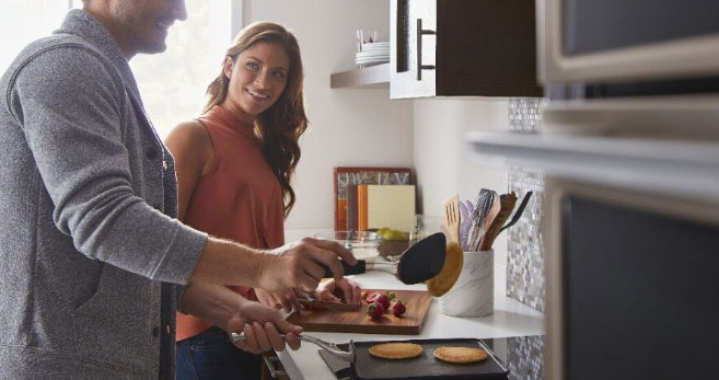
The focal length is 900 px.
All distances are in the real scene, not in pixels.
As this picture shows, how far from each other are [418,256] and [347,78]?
1.38m

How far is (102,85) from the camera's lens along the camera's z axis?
141 centimetres

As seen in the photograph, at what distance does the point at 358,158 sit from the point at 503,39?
1.48m

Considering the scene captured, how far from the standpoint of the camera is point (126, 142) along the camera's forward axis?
1493 millimetres

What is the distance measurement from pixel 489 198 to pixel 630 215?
1.54 metres

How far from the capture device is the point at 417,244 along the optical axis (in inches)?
69.6

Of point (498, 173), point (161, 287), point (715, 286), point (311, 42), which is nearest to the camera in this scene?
point (715, 286)

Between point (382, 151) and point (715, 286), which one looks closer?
point (715, 286)

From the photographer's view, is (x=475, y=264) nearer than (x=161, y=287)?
No

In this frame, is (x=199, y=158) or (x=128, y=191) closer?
(x=128, y=191)

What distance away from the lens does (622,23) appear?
1.91ft

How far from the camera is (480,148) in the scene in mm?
631

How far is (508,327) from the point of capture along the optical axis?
78.5 inches

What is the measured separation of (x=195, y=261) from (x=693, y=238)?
99 centimetres

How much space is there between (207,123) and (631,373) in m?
1.73

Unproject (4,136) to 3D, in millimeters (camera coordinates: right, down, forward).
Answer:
(-547, -83, 1428)

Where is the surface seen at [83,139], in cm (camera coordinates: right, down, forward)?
(-40, -7, 135)

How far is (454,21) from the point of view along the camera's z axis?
1.94 meters

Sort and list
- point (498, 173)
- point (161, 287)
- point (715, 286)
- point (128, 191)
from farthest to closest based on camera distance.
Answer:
point (498, 173)
point (161, 287)
point (128, 191)
point (715, 286)

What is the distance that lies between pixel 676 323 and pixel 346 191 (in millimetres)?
2789

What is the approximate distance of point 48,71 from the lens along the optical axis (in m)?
1.38

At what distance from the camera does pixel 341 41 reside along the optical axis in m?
3.35

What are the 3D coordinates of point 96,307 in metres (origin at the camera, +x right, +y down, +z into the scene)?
(-0.41, 0.18, 1.44)
